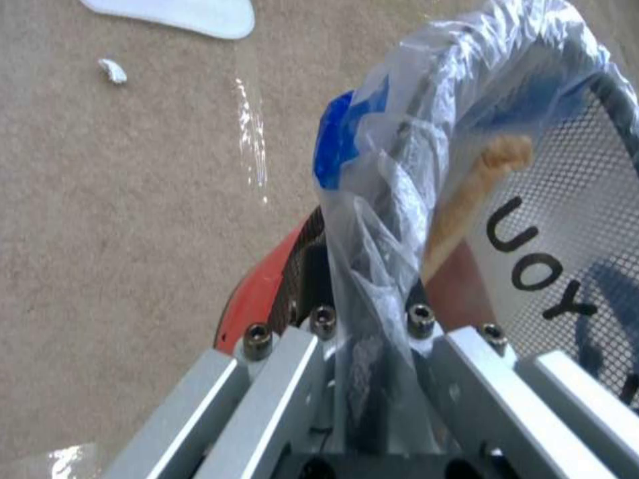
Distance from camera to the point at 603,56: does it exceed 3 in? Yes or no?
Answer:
yes
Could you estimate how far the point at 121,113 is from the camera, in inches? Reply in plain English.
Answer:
Estimated at 18.5 in.
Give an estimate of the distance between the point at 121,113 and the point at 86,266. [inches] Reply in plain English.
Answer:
Straight line: 6.9 in.
